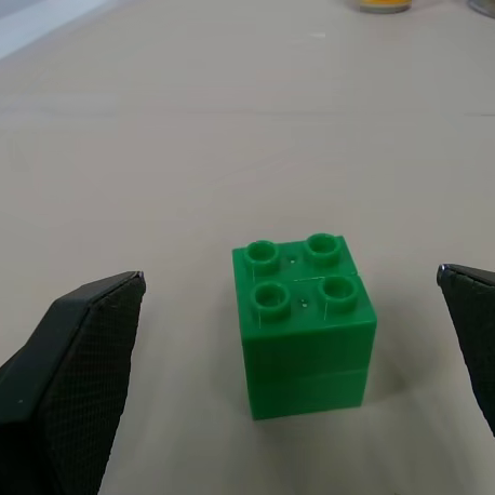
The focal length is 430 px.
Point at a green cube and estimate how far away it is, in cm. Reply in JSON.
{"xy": [302, 323], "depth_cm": 10.0}
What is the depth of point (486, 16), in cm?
41.5
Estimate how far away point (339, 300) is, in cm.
10.0
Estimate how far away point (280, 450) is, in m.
0.11
